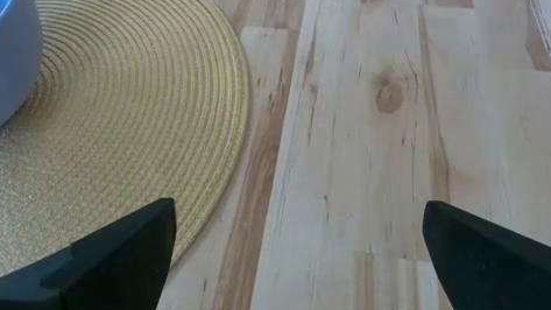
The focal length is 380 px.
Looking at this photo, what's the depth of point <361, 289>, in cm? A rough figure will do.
Roughly 18 centimetres from the viewpoint.
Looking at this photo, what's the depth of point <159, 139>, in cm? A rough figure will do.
Roughly 23 centimetres from the viewpoint.
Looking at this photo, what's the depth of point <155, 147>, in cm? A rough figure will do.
Roughly 23 centimetres from the viewpoint.
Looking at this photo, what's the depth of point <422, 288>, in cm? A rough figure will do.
Roughly 18 centimetres from the viewpoint.
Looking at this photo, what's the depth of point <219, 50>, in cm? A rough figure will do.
Roughly 27 centimetres from the viewpoint.
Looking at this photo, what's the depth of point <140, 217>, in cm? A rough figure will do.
Roughly 9 centimetres from the viewpoint.
